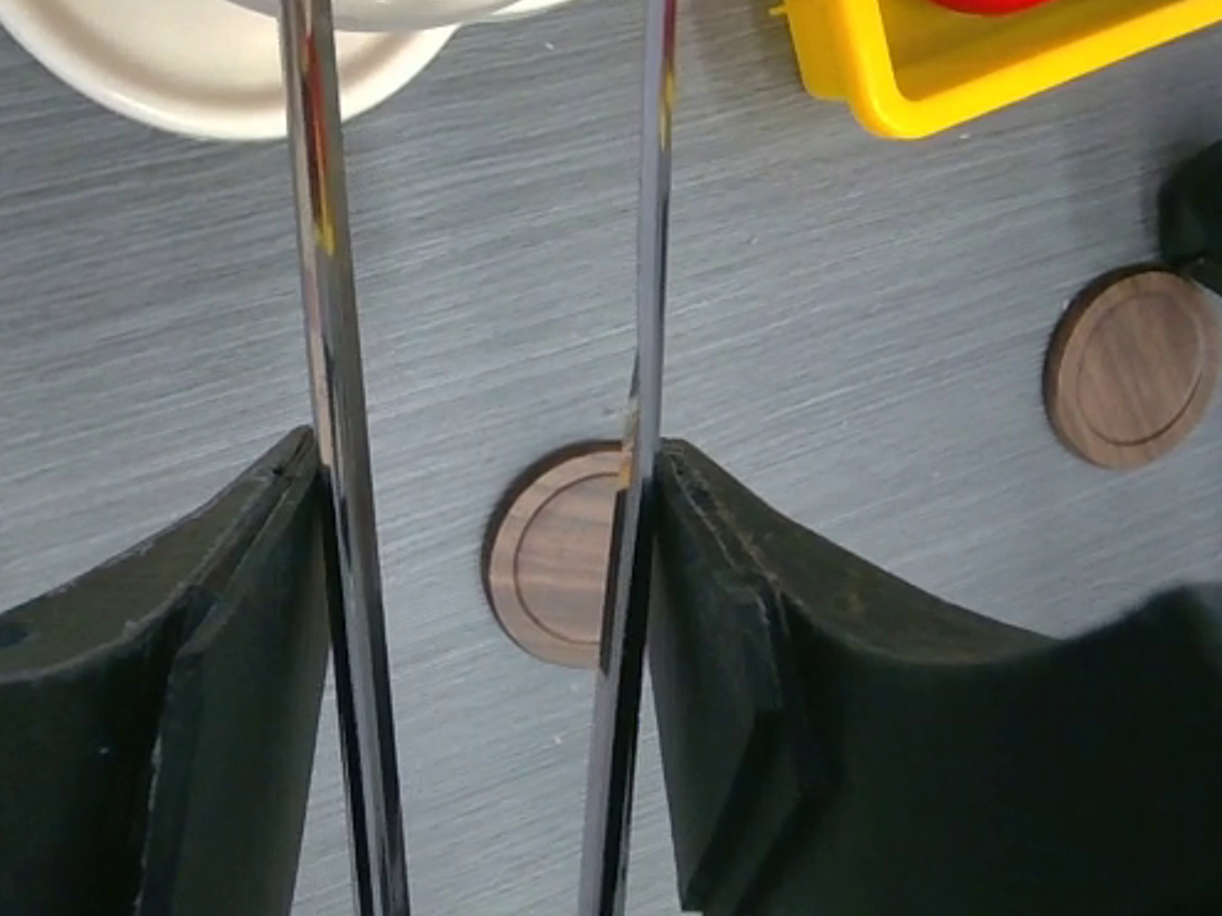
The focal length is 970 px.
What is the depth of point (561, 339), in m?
0.355
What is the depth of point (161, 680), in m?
0.066
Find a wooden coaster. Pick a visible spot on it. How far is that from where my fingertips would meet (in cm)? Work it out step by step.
Where the fingertips would meet: at (494, 452), depth ≈ 14.9 cm
Wooden coaster: at (1136, 346), depth ≈ 41.7 cm
Ahead = object depth − fingertip depth = 41.7 − 14.9 = 26.8 cm
Right of the fingertips ≈ 27.3 cm
Down from the fingertips ≈ -1.3 cm
Straight-line distance = √(ahead² + right² + down²) = √(26.8² + 27.3² + (-1.3)²) = 38.3 cm
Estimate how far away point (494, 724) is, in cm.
37.7
